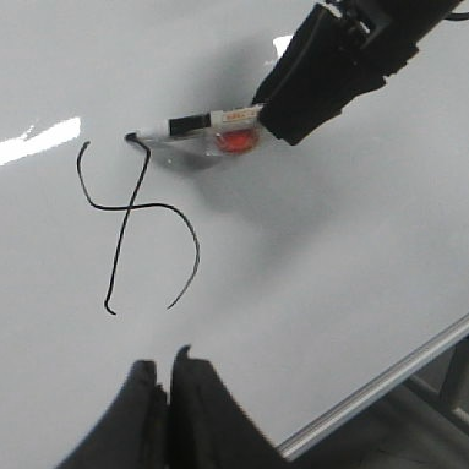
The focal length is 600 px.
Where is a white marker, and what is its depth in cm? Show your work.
Location: (218, 121)
Edge pixels: (135, 134), (257, 116)
Span in the image = sqrt((257 - 135)**2 + (134 - 116)**2) = 123 px
True span ~ 8.4 cm
Distance from the camera = focal length * true span / span in the image = 600 * 8.4 / 123 = 41.0 cm
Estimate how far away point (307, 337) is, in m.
0.476
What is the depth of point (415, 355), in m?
0.531
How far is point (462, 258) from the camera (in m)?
0.549
